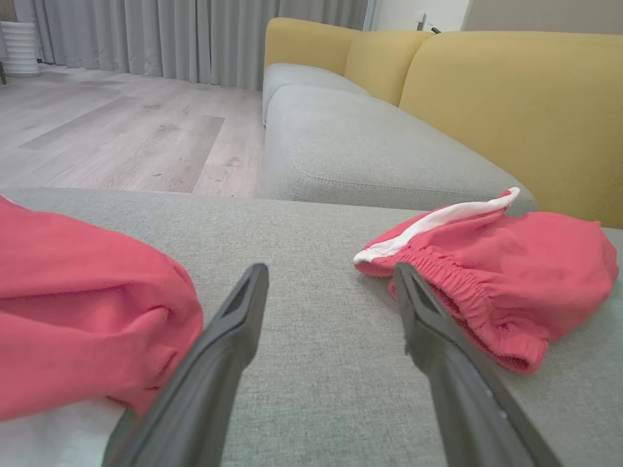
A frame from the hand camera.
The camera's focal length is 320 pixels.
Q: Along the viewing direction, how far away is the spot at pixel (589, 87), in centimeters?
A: 61.9cm.
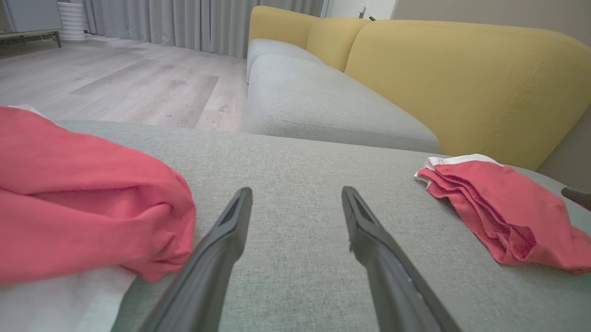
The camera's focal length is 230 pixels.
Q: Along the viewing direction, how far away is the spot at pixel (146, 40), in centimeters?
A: 281.1cm.
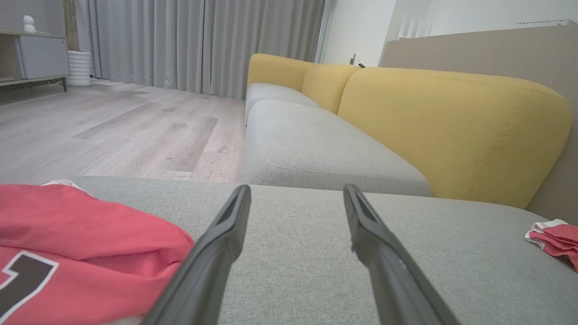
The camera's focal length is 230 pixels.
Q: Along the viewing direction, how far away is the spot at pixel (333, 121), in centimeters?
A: 118.3cm.
